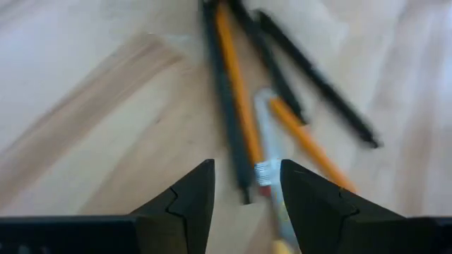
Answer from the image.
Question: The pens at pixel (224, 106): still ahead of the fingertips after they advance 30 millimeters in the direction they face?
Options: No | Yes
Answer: Yes

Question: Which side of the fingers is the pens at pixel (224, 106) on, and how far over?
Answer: Left: 1.2 centimeters.

